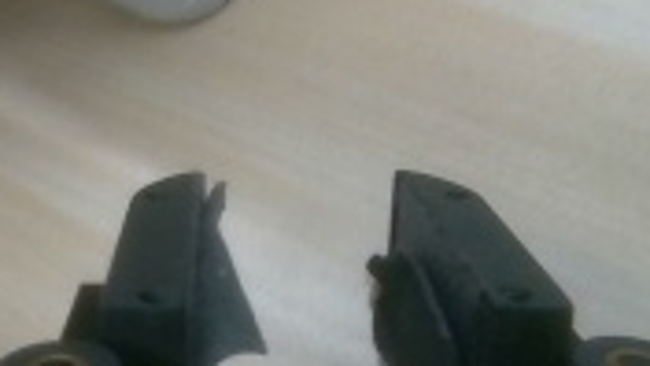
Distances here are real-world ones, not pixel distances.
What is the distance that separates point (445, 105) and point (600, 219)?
3.5cm

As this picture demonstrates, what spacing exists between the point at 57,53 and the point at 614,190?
0.12 metres

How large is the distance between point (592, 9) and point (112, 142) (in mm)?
101

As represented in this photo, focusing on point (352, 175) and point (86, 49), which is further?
point (86, 49)

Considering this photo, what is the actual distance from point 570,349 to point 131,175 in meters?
0.10

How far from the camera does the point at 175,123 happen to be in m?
0.16

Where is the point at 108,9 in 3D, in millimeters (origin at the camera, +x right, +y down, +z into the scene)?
(-50, -40, 181)

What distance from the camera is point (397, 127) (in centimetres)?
15.8

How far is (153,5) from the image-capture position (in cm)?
17.3

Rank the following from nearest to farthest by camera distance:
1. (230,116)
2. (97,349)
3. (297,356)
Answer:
1. (97,349)
2. (297,356)
3. (230,116)

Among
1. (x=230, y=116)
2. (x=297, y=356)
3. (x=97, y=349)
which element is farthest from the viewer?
(x=230, y=116)

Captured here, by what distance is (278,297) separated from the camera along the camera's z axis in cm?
14.1

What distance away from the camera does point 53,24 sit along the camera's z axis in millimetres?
180

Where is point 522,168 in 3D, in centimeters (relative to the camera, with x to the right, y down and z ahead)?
(3.5, -0.3, 15.1)

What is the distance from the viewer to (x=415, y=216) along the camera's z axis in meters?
0.09

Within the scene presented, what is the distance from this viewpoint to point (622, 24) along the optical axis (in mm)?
167

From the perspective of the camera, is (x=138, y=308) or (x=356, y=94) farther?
(x=356, y=94)

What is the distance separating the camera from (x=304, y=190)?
15.2 cm

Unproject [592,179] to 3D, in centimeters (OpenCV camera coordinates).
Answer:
(4.7, -0.1, 14.9)

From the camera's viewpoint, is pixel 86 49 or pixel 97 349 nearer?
pixel 97 349

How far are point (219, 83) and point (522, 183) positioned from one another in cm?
6.3

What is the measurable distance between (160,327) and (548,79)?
0.11 metres

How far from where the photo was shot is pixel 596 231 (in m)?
0.14
